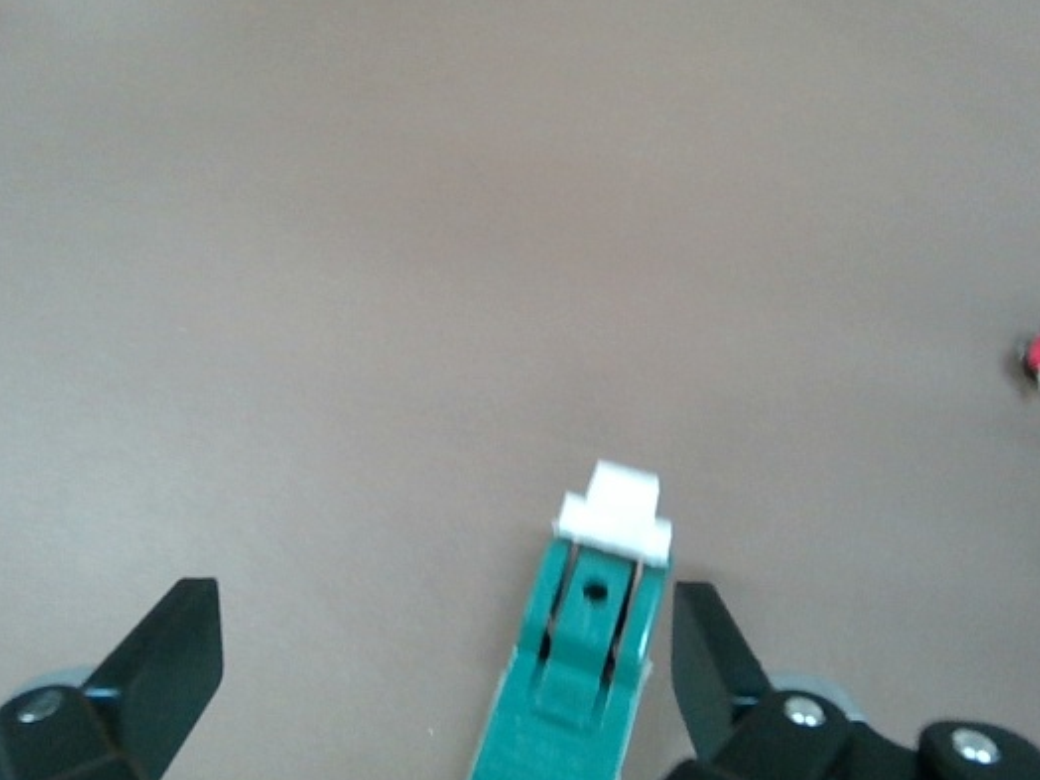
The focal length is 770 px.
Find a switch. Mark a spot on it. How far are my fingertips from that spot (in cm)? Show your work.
Where the fingertips would meet: pixel (446, 624), depth ≈ 16.4 cm
Switch: pixel (580, 675), depth ≈ 24.9 cm
Forward = object depth - fingertip depth = 24.9 - 16.4 = 8.5 cm
Right of the fingertips ≈ 3.8 cm
Down from the fingertips ≈ 4.9 cm
Distance = √(forward² + right² + down²) = √(8.5² + 3.8² + 4.9²) = 10.5 cm
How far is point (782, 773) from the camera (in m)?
0.092
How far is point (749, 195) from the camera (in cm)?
40.6
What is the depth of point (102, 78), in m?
0.515
